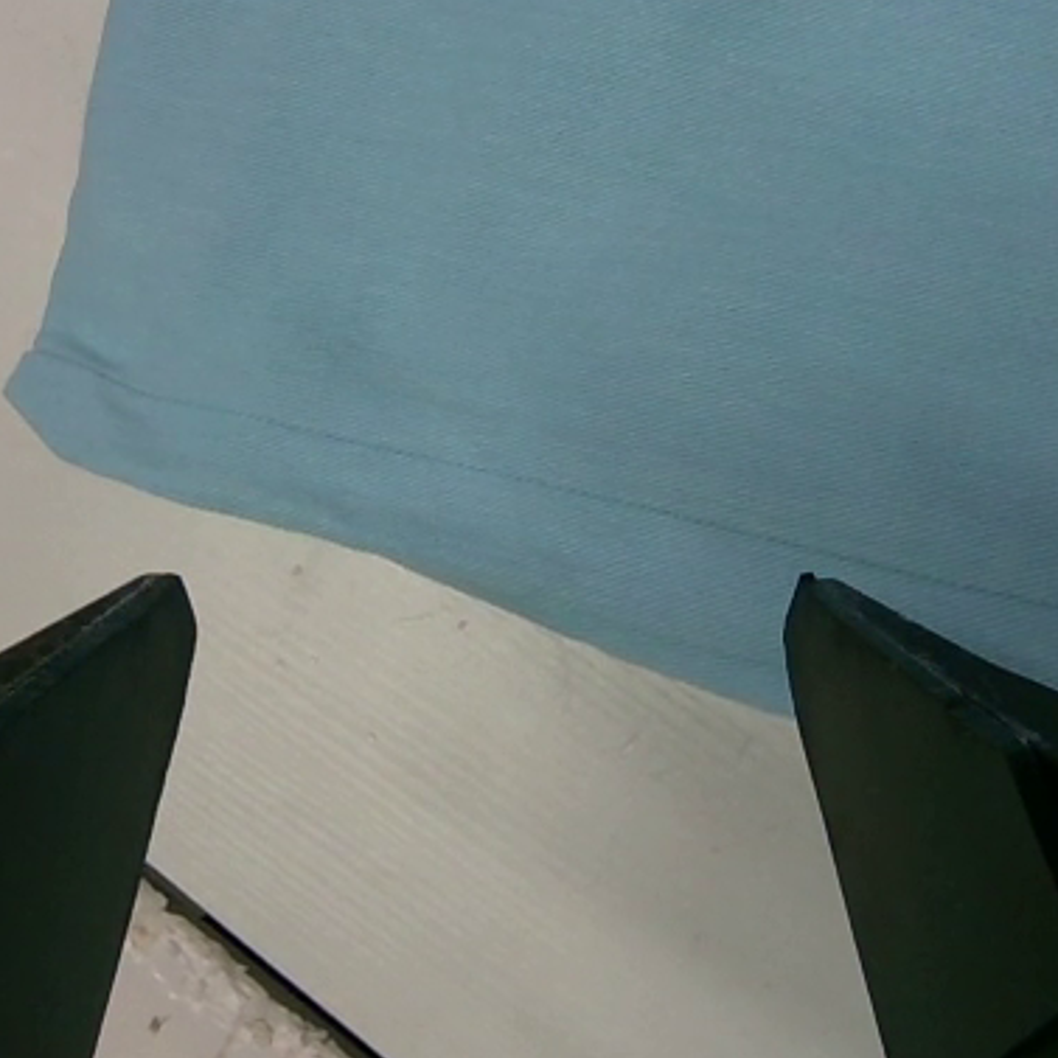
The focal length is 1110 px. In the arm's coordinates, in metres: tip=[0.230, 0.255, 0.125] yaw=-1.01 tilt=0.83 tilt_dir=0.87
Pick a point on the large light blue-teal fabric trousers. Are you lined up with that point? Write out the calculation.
Large light blue-teal fabric trousers: at (773, 144)
Where the gripper would land if it went straight down: (655, 495)
Offset right in the picture: about 0.027 m
Offset up in the picture: about 0.080 m
Picture right, in the arm's axes = (cos(yaw), sin(yaw)) = (cos(-1.01), sin(-1.01)) = (0.532, -0.847)
Picture up, in the arm's axes = (-sin(yaw), cos(yaw)) = (0.847, 0.532)
Move = offset right * picture right + offset up * picture up = 0.027 * (0.532, -0.847) + 0.080 * (0.847, 0.532) = (0.082, 0.020) m
Goal = tip + move = (0.230, 0.255) + (0.082, 0.020) = (0.312, 0.275) m
Length of the move = sqrt(0.082^2 + 0.020^2) = 0.084 m
Lined up (within 0.02 m)? 0.084 >= 0.02, so no
